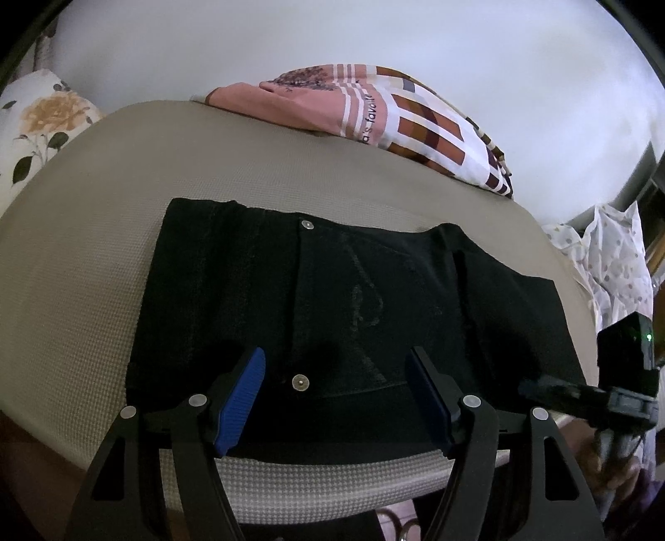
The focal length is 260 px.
What distance is there between the spot at (347, 469) and the spot at (118, 226)? Measure in cm. A rough figure will do.
29 cm
What distance is there between the spot at (375, 149) and the spot at (377, 263)? Measure in cm. A rough figure will do.
32 cm
What distance is there between the spot at (194, 403) and the spot at (469, 328)? Measure in cm. A rough figure will do.
23 cm
So how far away from us is the spot at (375, 149) in this picture? Measure in cm. A rough figure will do.
42 cm
Between the spot at (194, 403) and the spot at (118, 226), how much farther out is the latter? Measure in cm. A rough figure will do.
12 cm
Give me the range from the camera to the spot at (469, 328). Measure in cm. A rough figure will do.
22 cm
